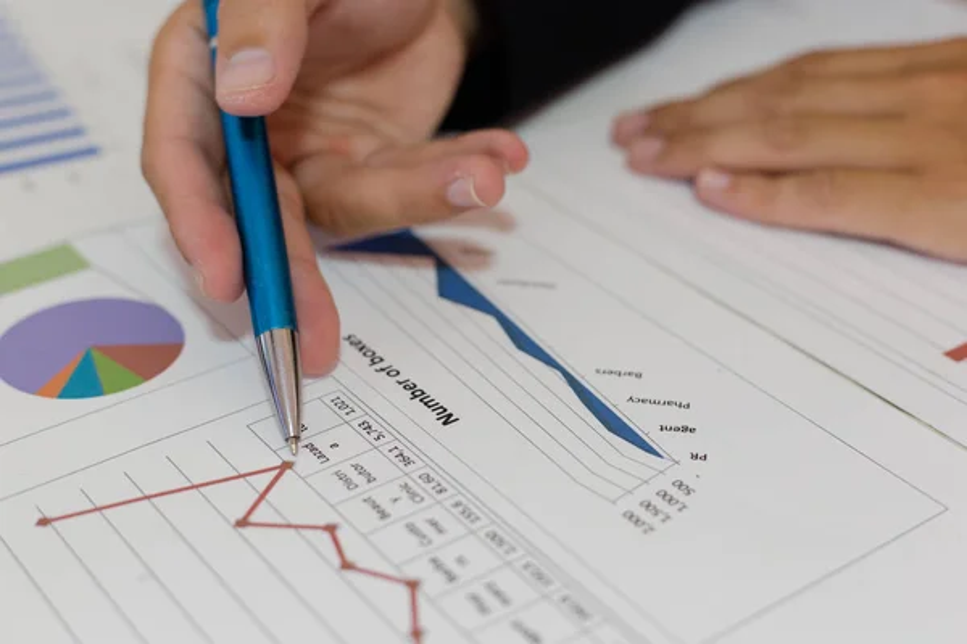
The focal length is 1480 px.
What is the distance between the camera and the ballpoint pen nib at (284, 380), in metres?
0.314
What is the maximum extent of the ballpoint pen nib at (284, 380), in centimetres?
2.7
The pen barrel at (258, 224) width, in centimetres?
1.0
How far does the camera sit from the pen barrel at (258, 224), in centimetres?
33.4
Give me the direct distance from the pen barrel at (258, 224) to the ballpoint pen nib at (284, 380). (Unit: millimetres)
40
